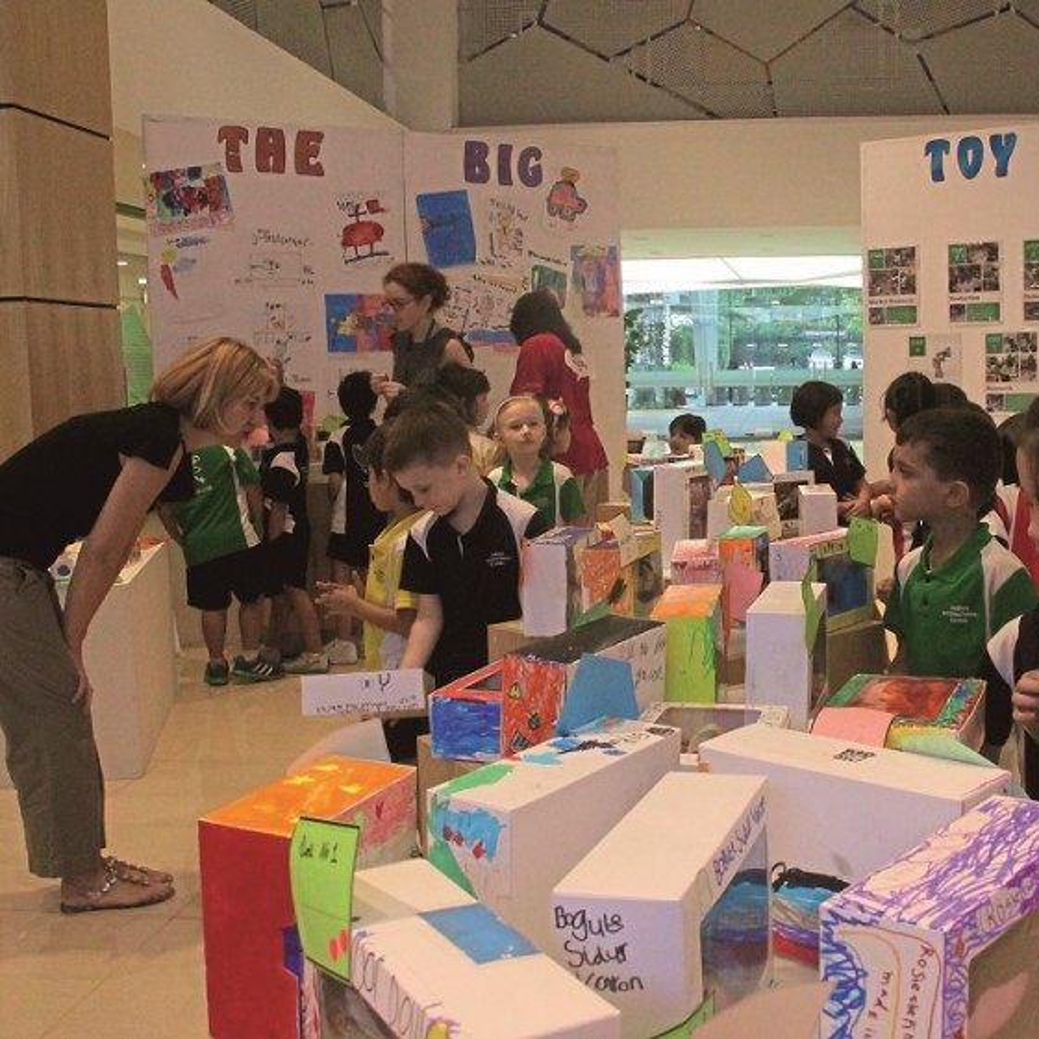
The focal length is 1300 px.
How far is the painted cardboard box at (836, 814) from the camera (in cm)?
116.5
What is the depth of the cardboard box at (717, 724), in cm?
156.8
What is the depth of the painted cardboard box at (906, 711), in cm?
150.3
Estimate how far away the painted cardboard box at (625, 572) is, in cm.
226.4
